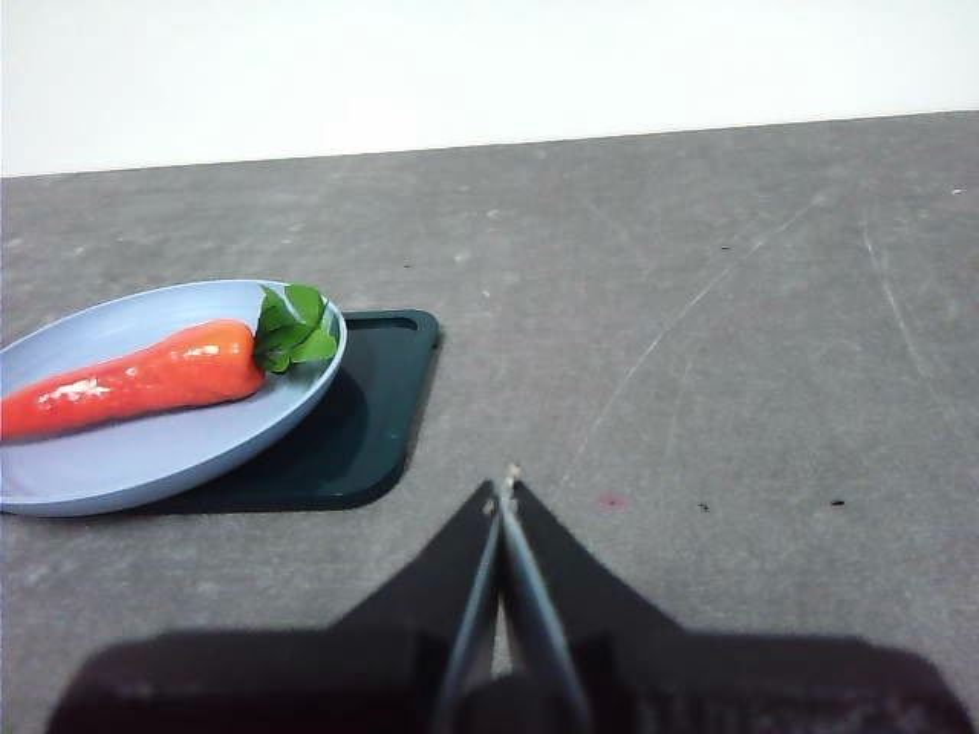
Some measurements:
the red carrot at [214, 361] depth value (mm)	341
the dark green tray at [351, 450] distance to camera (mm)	326
